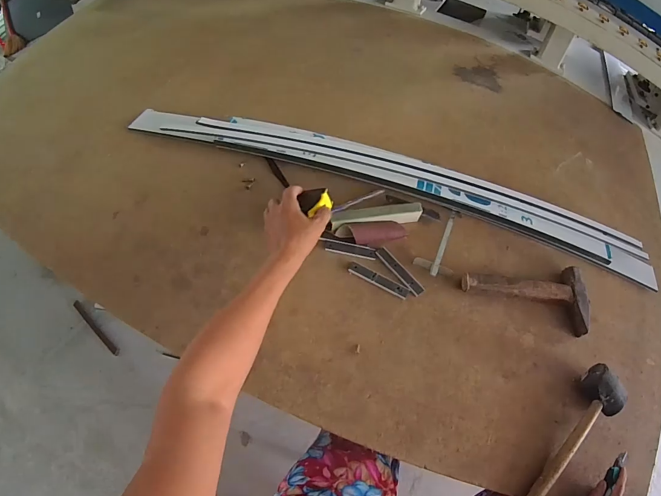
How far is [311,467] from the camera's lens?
450 mm

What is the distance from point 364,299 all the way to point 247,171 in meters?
0.300

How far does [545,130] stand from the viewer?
78.0cm

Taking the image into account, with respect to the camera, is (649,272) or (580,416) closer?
(580,416)

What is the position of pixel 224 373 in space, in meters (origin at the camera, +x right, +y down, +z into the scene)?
(-0.110, 0.126, 0.358)

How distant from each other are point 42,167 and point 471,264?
89.5 centimetres

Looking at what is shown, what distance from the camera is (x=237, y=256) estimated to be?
0.572 meters

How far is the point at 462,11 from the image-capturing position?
1.073m

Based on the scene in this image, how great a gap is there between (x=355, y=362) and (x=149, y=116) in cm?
63.1

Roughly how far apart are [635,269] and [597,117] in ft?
1.765

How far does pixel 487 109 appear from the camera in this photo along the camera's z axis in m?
0.793

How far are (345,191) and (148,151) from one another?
38.9cm

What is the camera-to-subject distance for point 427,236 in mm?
594

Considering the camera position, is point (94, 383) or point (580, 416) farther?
point (94, 383)

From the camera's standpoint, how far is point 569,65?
96.4 cm

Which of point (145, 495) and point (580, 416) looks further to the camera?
point (580, 416)

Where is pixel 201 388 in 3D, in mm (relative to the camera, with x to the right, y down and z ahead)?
(-127, 132, 328)

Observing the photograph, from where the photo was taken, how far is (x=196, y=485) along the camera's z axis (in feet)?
0.736

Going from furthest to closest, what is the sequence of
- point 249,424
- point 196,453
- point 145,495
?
point 249,424
point 196,453
point 145,495

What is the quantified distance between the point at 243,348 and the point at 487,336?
0.361 m

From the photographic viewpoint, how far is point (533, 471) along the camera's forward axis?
0.418m

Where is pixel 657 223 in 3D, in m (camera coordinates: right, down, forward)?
(0.797, -0.087, 0.660)

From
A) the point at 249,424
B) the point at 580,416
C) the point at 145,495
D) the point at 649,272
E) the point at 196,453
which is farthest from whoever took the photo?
the point at 249,424
